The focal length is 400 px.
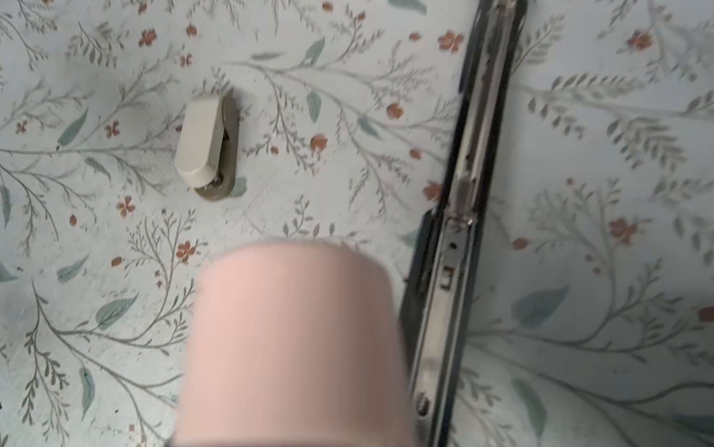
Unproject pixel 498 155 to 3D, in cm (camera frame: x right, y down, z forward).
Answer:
(8.2, -4.0, 25.5)

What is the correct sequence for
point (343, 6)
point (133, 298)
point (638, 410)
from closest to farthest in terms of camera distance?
point (638, 410), point (133, 298), point (343, 6)

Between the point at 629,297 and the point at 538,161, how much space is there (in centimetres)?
7.7

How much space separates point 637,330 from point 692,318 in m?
0.03

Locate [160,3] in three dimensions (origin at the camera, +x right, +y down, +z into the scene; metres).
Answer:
(-0.167, -0.175, 0.300)

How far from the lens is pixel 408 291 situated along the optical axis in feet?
0.76

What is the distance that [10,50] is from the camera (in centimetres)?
29.9

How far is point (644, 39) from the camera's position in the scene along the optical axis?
266mm

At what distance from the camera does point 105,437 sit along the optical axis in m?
0.23

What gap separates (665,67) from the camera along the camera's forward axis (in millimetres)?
262

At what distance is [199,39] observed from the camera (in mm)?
289

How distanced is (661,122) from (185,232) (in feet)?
0.95

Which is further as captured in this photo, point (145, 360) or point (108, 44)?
point (108, 44)

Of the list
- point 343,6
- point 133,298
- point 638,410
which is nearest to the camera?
point 638,410

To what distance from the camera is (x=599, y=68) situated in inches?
10.39

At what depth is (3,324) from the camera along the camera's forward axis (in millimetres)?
246

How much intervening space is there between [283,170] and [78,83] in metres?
0.20

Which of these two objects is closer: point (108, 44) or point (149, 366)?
point (149, 366)

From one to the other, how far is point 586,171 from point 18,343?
0.37 m

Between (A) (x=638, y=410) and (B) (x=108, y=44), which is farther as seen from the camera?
(B) (x=108, y=44)

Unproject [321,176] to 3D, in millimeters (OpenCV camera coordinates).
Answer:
(-25, -29, 258)

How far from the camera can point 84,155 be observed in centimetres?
27.1

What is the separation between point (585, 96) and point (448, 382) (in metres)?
0.18
